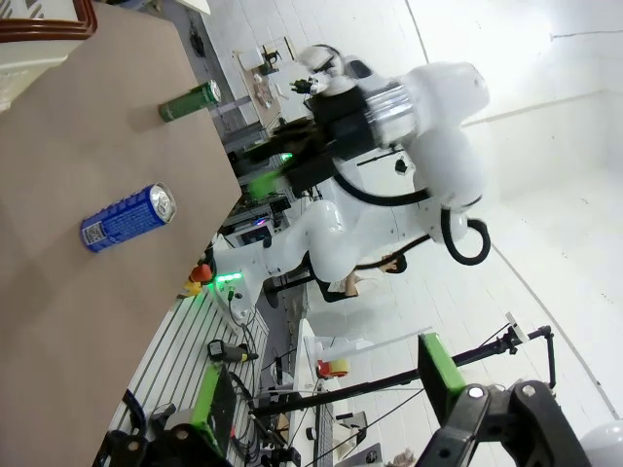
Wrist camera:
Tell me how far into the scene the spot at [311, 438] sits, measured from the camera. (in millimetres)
1046 millimetres
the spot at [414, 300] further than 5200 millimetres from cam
no
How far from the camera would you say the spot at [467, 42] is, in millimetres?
3513 millimetres
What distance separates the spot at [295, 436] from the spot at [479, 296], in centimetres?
289.8 centimetres
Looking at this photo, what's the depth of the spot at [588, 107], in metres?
3.660 metres
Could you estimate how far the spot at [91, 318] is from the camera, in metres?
0.401 metres
